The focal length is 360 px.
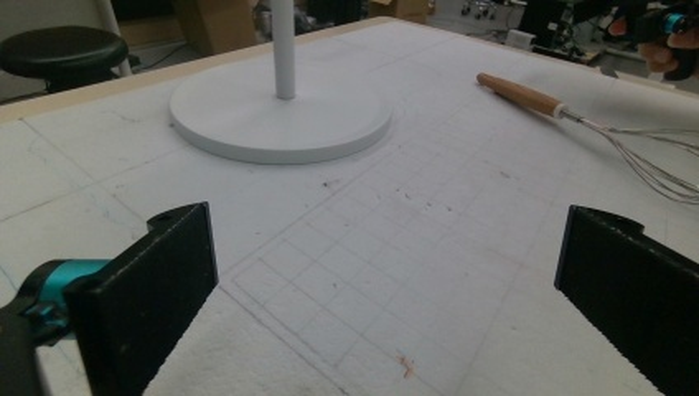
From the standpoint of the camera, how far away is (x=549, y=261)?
218 millimetres

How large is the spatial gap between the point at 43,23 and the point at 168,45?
0.946 meters

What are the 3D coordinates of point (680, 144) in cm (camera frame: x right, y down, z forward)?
(34.0, -5.6, 36.6)

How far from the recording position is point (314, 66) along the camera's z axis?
1.381 ft

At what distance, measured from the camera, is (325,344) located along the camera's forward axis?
16.3cm

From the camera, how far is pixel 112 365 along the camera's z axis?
5.7 cm

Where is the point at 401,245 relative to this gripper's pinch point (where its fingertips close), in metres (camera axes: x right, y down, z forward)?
(0.022, 0.021, 0.104)

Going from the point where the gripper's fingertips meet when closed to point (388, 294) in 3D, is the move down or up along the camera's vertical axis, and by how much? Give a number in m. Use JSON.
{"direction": "down", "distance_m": 0.043}

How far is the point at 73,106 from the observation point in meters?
0.319

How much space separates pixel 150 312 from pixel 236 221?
6.25 inches

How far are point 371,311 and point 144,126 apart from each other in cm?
25.1

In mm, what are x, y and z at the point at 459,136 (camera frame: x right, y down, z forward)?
(103, -59, 338)

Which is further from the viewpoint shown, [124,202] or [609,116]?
[609,116]

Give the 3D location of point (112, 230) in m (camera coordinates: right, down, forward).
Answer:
(-0.138, 0.018, 0.207)

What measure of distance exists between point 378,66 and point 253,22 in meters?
1.957

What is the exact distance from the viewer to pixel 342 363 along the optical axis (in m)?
0.157

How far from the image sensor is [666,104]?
1.492 feet

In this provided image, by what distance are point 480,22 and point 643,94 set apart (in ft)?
12.294

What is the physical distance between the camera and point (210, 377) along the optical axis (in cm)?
14.7

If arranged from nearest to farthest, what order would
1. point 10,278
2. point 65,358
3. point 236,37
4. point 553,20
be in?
point 65,358, point 10,278, point 236,37, point 553,20

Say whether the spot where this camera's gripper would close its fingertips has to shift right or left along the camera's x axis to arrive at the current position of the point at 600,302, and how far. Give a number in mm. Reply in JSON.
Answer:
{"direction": "right", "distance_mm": 45}

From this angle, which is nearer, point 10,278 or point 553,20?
point 10,278

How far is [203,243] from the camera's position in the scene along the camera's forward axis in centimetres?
8.7

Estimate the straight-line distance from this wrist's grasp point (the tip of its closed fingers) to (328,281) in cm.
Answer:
8.9

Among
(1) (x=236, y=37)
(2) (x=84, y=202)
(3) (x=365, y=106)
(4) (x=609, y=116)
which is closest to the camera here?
(2) (x=84, y=202)

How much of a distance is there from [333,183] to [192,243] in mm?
183

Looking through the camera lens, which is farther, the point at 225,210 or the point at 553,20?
the point at 553,20
